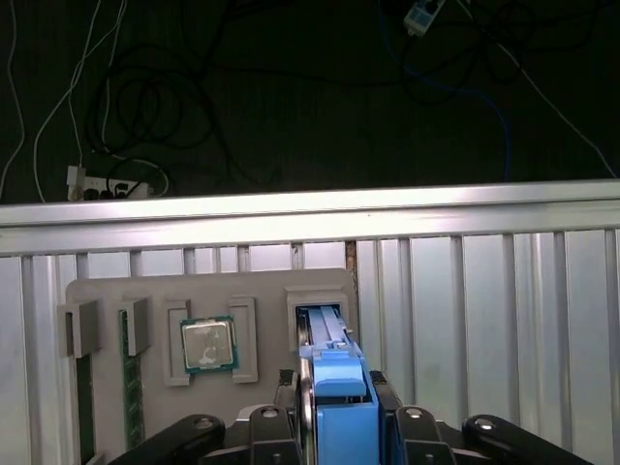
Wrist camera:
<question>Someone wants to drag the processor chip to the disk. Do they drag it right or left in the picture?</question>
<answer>right</answer>
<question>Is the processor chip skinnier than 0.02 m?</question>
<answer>No.</answer>
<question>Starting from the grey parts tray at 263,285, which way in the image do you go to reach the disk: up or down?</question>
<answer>down</answer>
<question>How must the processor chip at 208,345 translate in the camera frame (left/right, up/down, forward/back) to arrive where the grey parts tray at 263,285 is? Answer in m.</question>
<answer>right 0.035, up 0.039, forward 0.013</answer>
